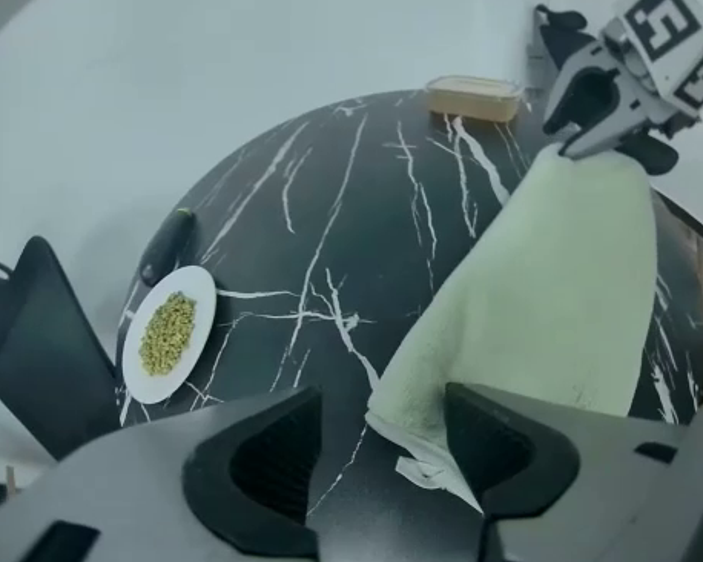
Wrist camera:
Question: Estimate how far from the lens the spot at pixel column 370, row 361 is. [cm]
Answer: The spot at pixel column 370, row 361 sits about 15.3 centimetres away.

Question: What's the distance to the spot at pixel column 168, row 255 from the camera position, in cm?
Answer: Its depth is about 28.1 centimetres.

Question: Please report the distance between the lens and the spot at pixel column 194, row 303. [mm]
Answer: 226 millimetres.

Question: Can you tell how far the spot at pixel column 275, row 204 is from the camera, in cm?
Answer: The spot at pixel column 275, row 204 sits about 29.0 centimetres away.

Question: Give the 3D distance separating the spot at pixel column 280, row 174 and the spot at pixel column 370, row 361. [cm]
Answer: approx 31.3 centimetres

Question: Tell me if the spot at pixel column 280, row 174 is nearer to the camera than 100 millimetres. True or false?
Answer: False

